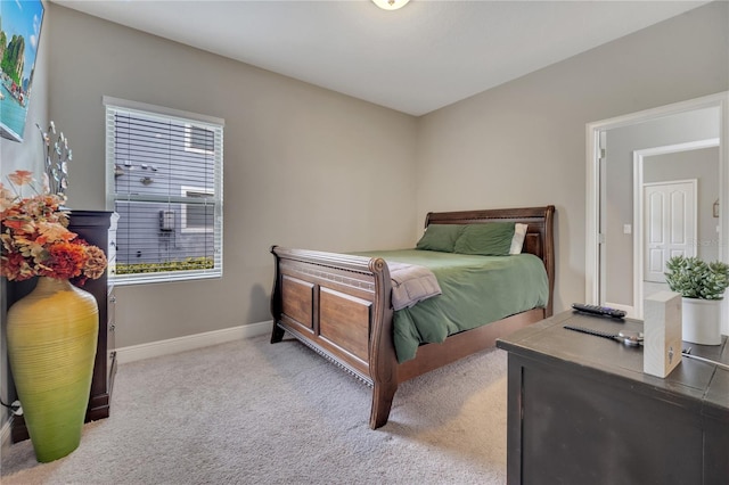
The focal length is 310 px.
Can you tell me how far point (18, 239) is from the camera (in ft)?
4.29

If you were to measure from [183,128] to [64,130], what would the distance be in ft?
2.56

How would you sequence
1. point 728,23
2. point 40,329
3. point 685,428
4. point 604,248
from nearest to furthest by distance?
point 685,428 < point 40,329 < point 728,23 < point 604,248

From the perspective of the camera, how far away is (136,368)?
2359 millimetres

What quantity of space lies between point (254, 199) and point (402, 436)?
2.39 meters

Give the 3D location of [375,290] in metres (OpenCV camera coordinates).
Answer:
(0.06, 0.26, 1.69)

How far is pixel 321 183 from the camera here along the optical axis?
352 centimetres

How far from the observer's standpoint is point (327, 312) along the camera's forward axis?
217 centimetres

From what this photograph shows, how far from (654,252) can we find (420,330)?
545cm

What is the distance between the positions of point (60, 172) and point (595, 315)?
3.03 meters

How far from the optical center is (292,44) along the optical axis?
106 inches

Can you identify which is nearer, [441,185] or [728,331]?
[728,331]

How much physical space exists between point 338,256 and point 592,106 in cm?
271

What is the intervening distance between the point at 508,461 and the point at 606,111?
120 inches

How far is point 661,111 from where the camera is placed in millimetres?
2447

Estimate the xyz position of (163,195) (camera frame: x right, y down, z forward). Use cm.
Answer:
(-170, -40, 266)

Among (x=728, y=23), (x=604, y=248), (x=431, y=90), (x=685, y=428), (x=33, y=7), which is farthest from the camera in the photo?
(x=431, y=90)

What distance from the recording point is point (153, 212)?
2.62 m

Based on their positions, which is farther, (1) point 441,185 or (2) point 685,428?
(1) point 441,185

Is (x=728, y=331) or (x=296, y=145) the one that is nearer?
(x=728, y=331)

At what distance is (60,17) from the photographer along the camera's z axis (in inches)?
88.5

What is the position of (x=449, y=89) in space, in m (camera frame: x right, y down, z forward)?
(0.97, -1.74, 3.57)

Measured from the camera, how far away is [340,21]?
2383 mm
